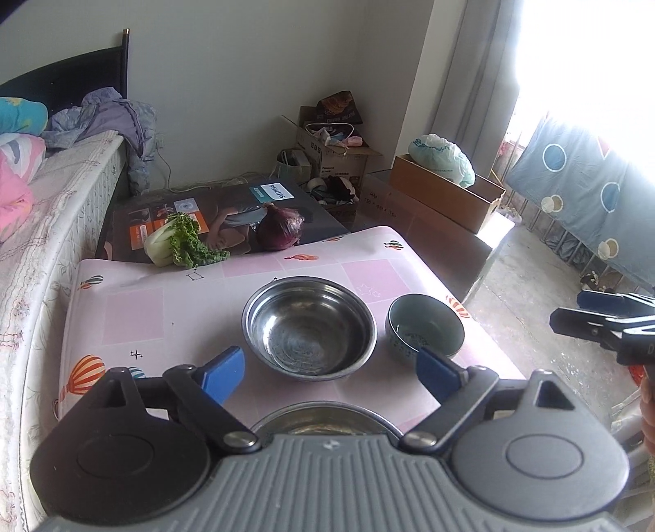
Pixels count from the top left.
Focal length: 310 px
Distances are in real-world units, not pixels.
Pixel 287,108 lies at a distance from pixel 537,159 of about 1931 millimetres.
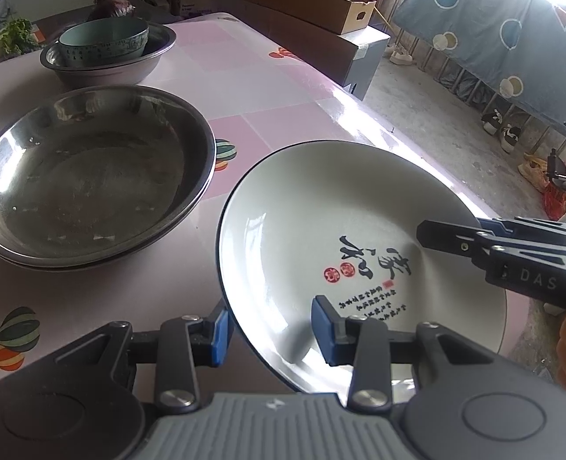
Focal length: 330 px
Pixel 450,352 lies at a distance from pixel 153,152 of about 257 millimetres.
